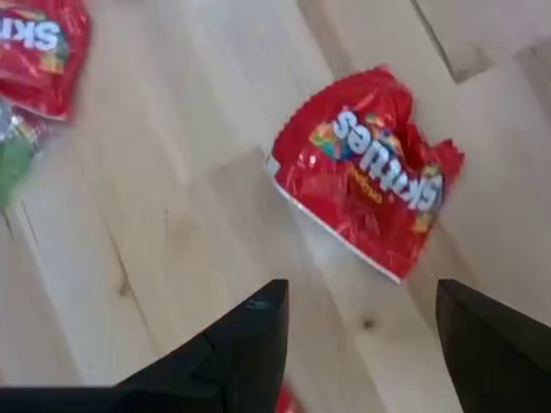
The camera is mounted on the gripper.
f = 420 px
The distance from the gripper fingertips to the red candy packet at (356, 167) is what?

2.8 in

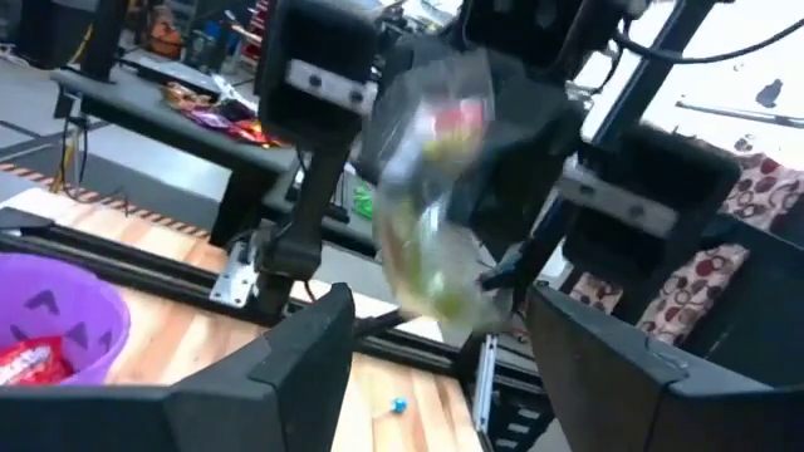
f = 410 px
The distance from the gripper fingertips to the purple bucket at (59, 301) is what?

17.2 in

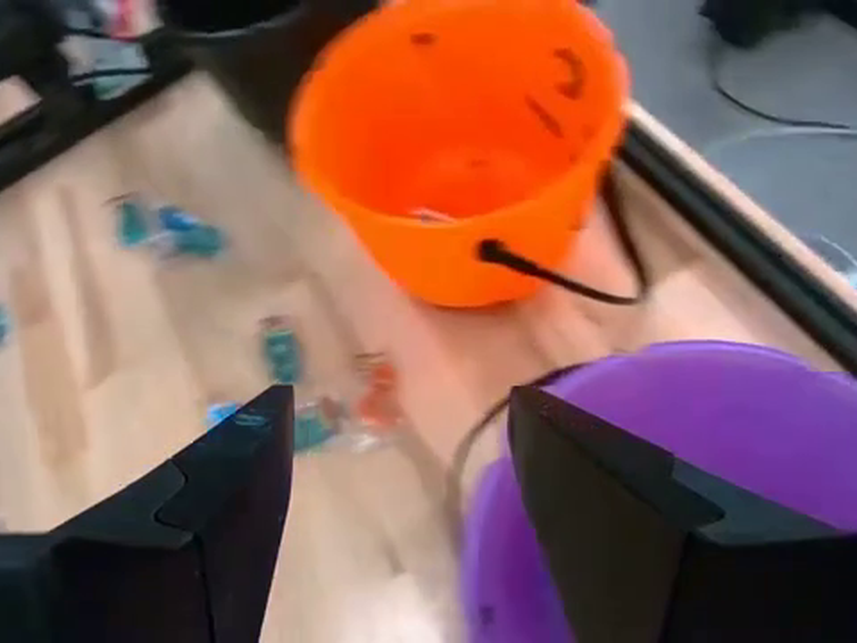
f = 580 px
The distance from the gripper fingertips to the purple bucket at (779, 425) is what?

8.2 in

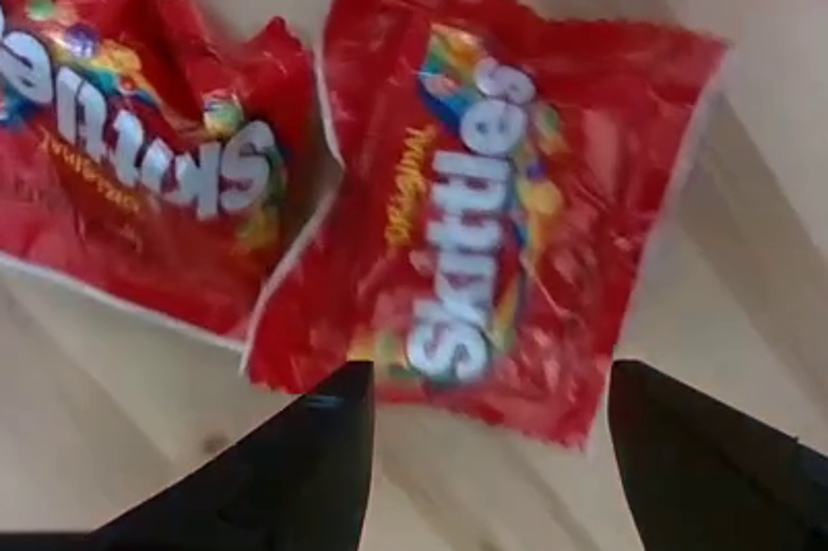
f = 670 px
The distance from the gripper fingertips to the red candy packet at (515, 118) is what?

1.8 in

